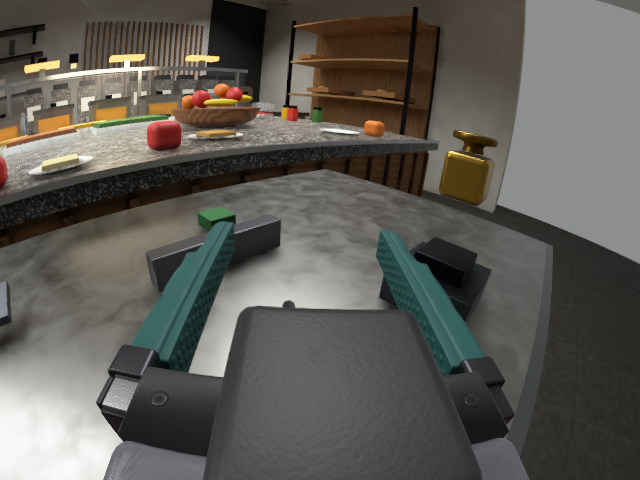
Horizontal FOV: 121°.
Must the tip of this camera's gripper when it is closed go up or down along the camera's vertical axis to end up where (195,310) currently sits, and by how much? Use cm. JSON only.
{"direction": "down", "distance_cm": 2.5}

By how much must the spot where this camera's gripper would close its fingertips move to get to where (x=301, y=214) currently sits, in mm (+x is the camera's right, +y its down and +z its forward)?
(-33, -55, 486)

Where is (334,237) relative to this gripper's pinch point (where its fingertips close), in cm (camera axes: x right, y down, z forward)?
(3.4, -0.4, 39.4)

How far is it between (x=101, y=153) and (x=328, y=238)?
1027mm

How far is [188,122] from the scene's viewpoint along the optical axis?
1.647m

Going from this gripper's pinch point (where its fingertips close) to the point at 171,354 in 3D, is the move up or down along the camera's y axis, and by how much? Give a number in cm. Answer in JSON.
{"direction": "down", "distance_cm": 3.3}

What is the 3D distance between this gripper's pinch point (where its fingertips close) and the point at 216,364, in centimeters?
18.6

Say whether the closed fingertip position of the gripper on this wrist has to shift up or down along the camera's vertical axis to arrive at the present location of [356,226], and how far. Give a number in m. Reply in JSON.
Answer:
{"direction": "up", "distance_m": 0.028}

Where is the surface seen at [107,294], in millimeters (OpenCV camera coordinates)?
(-288, 74, 336)

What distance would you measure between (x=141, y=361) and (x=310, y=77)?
610.4 cm

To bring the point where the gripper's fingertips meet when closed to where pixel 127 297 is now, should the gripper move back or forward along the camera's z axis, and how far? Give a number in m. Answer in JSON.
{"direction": "forward", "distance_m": 0.170}

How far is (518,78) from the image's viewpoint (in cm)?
299.3

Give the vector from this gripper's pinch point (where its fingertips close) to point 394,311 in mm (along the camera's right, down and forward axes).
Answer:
(20, 13, -118)

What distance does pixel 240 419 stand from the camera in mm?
30

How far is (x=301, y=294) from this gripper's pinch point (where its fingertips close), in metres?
0.236

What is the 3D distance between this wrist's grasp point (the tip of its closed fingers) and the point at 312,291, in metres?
0.243

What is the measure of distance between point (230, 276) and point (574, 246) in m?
4.359

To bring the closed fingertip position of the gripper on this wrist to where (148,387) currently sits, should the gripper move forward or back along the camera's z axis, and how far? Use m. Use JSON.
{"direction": "back", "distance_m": 0.116}

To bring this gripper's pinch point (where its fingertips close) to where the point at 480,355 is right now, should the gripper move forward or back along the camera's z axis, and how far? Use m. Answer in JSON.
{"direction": "back", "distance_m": 0.087}

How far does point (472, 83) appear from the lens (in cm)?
345.1
